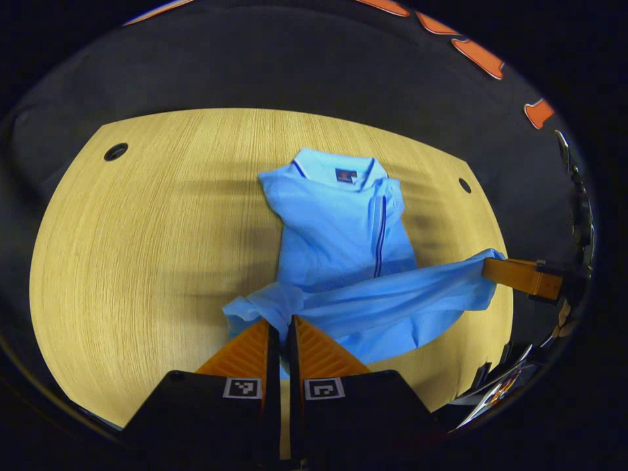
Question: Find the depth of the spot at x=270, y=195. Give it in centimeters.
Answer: I'd say 28 centimeters.

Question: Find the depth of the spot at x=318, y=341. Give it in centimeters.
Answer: I'd say 11 centimeters.

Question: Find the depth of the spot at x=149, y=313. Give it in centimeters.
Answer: I'd say 18 centimeters.

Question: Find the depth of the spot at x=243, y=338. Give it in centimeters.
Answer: I'd say 11 centimeters.

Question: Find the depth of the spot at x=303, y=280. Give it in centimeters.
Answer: I'd say 24 centimeters.

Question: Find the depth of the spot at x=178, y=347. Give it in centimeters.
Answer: I'd say 17 centimeters.

